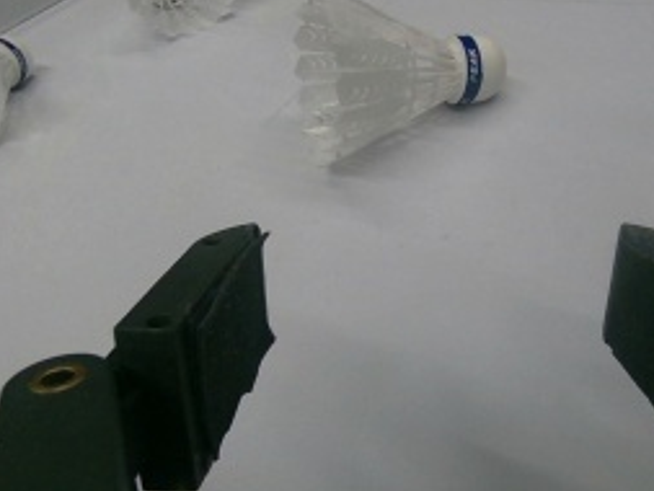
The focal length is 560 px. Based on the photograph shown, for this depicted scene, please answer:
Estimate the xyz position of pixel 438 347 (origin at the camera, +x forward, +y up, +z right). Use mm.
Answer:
(147, -27, 30)

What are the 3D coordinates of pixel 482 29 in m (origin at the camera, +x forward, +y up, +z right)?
(0.266, 0.105, 0.075)

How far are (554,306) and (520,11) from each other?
0.185 meters

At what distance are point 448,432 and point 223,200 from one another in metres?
0.122

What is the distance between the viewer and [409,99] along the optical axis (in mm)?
195

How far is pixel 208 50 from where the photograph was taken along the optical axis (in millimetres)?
309

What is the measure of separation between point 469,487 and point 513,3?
9.70 inches

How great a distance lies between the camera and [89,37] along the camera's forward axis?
0.356 metres

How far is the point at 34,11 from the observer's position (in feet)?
1.339

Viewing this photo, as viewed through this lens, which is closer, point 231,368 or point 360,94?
point 231,368

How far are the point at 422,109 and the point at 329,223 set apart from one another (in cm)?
5.5

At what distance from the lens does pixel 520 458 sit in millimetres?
121

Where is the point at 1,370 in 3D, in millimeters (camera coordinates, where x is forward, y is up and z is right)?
(176, -37, -95)

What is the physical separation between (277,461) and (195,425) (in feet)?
0.225

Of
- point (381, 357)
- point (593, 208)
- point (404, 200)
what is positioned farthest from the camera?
point (404, 200)

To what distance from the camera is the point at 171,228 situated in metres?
0.207

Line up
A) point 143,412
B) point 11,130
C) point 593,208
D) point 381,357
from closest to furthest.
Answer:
point 143,412 → point 381,357 → point 593,208 → point 11,130

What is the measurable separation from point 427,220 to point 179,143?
0.397 feet

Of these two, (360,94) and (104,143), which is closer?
(360,94)

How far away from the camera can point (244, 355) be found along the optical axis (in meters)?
0.090

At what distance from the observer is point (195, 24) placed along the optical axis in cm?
33.5

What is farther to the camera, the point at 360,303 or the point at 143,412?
the point at 360,303

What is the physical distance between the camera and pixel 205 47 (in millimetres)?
313
